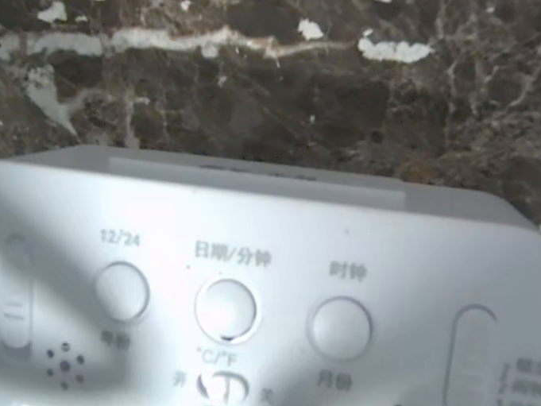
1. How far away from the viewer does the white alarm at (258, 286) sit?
The white alarm at (258, 286) is at a depth of 10.6 centimeters.
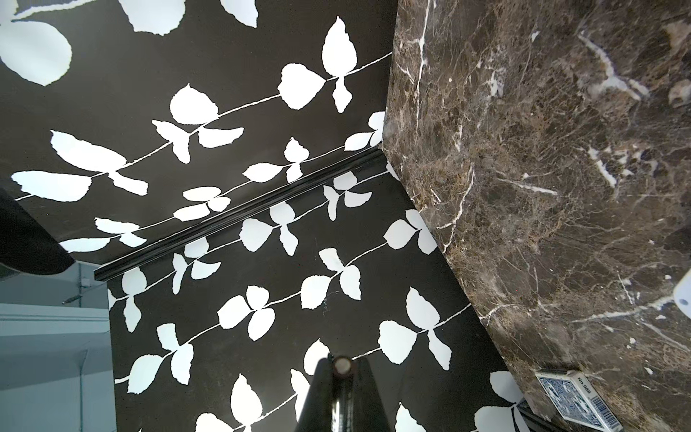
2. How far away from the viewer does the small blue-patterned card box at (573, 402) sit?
The small blue-patterned card box at (573, 402) is at a depth of 35.0 centimeters.
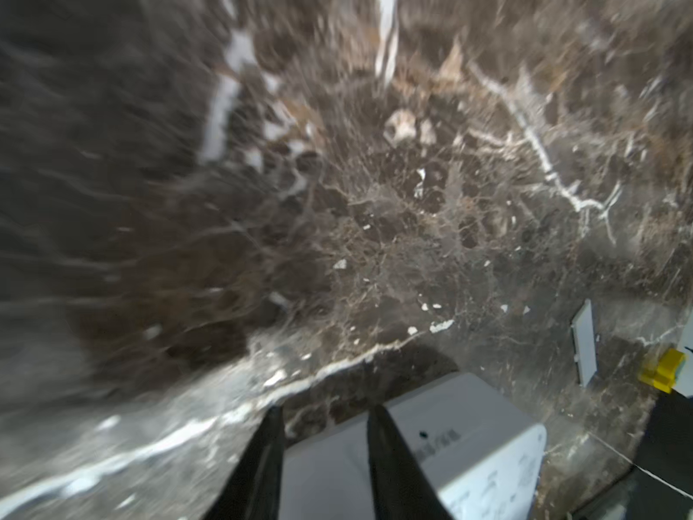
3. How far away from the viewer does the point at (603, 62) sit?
The point at (603, 62) is at a depth of 19.1 centimeters.
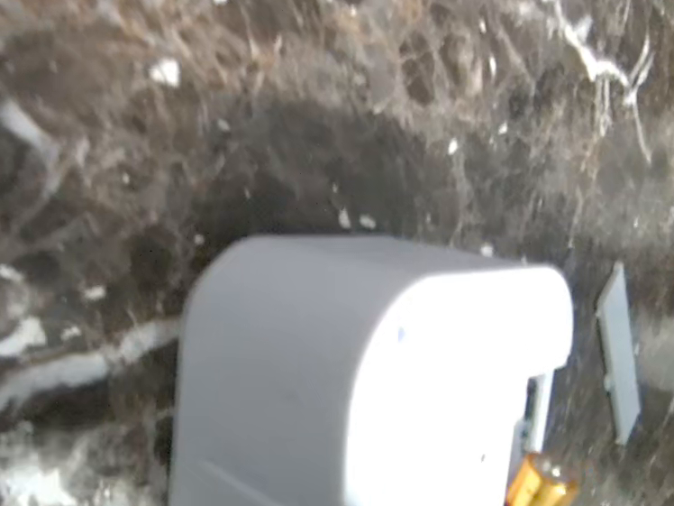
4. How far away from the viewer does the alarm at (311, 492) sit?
The alarm at (311, 492) is at a depth of 8.9 centimeters.
